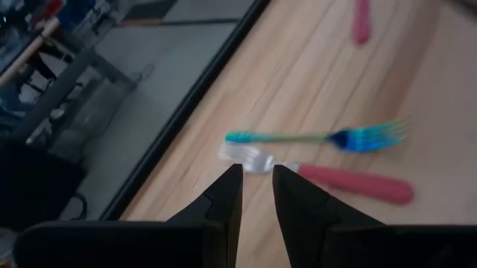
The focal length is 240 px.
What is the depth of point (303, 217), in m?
0.071
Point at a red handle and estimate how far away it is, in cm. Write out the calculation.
Location: (381, 187)
Opposite edges: (353, 191), (358, 171)
Apparent span = sqrt((358 - 353)^2 + (191 - 171)^2) = 21 px
Real span: about 1.9 cm
Depth = focal length * real span / apparent span = 240 * 1.9 / 21 = 21.7 cm
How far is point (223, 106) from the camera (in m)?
0.371
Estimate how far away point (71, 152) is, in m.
2.443
